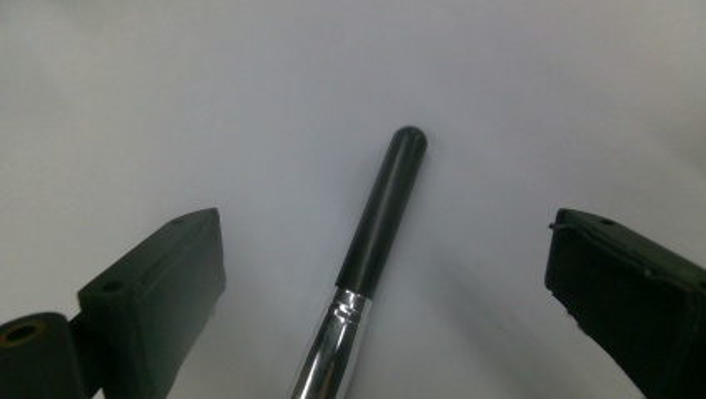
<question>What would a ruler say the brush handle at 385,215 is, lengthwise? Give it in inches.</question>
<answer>About 2.9 inches.</answer>
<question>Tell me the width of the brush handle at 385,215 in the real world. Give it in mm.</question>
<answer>15 millimeters</answer>
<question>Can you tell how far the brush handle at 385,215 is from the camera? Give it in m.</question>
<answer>It's about 0.151 meters away.</answer>
